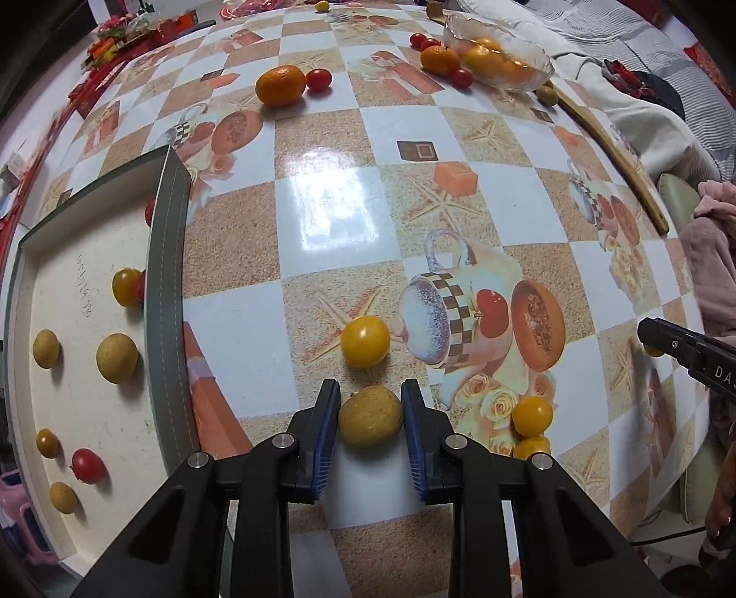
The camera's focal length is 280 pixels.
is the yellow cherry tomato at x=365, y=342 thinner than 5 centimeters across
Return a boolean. True
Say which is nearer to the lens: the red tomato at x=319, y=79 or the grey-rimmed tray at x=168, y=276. The grey-rimmed tray.
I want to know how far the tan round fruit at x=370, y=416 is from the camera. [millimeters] About 102 millimeters.
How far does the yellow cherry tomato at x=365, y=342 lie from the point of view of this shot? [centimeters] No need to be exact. About 12 centimeters.
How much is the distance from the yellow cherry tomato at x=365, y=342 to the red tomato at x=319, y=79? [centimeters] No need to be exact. About 20 centimeters.
